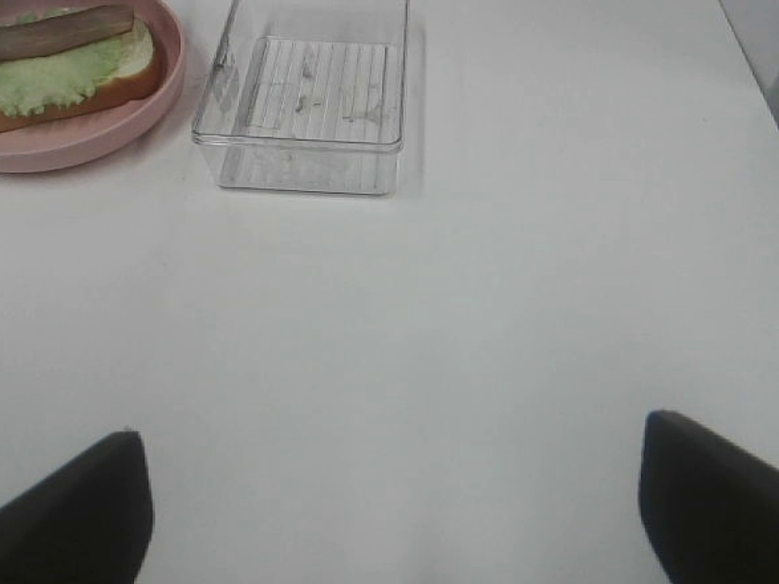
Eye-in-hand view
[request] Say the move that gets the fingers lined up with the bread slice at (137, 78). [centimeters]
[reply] left: 17.1cm; up: 4.6cm
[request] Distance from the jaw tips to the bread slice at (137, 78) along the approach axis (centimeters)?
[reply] about 41.1cm
